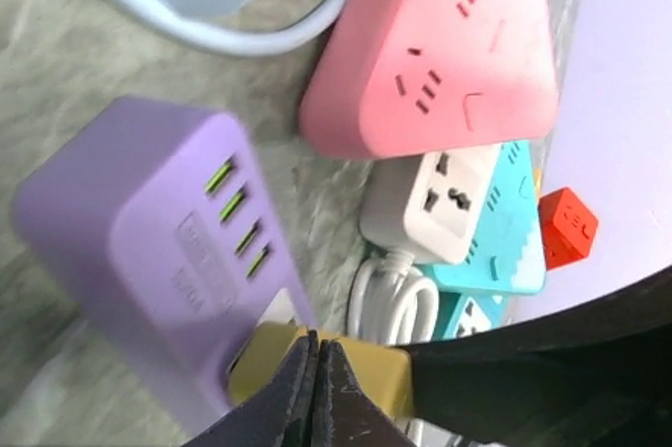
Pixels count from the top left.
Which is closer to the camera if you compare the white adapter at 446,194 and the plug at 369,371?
the plug

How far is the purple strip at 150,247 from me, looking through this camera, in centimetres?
12.9 cm

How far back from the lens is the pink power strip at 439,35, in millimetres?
212 mm

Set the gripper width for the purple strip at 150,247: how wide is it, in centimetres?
6.7 cm

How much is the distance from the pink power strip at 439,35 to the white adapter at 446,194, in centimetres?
8.5 cm

